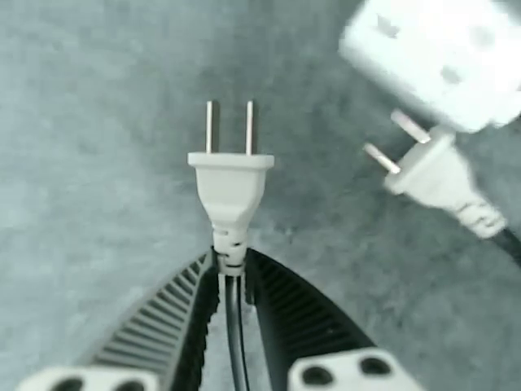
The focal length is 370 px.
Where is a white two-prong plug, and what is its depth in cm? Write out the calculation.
Position in the image: (433, 173)
Opposite edges: (425, 205), (455, 147)
Size in the image = √((455 - 425)² + (205 - 147)²) = 65 px
True size ≈ 2.0 cm
Depth = focal length × true size / size in the image = 370 × 2.0 / 65 = 11.4 cm
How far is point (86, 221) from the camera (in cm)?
16.1
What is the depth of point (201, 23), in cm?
13.6
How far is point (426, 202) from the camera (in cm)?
12.1
